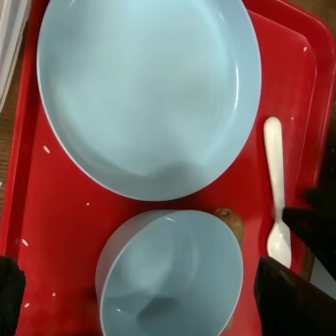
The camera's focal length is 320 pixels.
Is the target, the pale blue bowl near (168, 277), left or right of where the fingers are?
Right.
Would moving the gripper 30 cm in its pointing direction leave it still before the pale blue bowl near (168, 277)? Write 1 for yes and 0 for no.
0
